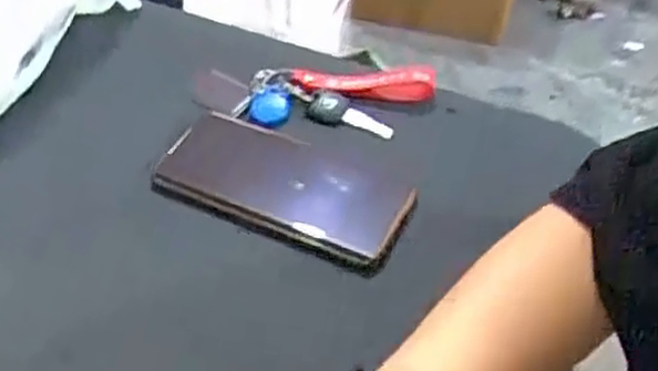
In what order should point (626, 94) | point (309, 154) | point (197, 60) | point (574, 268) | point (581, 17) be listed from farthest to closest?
1. point (581, 17)
2. point (626, 94)
3. point (197, 60)
4. point (309, 154)
5. point (574, 268)

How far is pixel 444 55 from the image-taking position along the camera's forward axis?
74.96 inches

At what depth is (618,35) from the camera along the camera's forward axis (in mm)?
2029

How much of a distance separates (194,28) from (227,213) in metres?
0.20

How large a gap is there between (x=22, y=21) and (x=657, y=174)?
1.378 ft

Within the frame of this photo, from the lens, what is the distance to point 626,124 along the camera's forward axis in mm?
1853

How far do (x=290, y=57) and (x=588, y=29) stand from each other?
1.75m

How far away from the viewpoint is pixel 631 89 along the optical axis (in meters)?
1.90

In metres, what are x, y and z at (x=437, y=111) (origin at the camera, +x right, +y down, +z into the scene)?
(0.075, -0.052, 0.559)

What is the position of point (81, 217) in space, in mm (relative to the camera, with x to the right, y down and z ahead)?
(-157, 20, 495)

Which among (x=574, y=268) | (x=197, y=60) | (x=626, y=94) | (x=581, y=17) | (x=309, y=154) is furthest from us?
(x=581, y=17)

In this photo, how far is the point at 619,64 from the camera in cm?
192.5

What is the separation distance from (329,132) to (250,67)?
0.11m

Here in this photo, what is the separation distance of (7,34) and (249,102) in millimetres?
173

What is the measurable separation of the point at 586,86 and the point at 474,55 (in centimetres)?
27.7

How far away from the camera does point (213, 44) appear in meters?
0.62

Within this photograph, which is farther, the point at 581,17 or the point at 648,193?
the point at 581,17

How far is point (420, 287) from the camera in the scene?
581 mm

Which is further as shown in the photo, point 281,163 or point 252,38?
point 252,38

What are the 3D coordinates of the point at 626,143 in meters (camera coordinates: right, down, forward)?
(0.152, -0.021, 0.416)

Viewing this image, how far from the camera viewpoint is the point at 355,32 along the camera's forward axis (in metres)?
2.27

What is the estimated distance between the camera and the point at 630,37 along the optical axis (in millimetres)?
2022

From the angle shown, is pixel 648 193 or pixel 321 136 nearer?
pixel 648 193
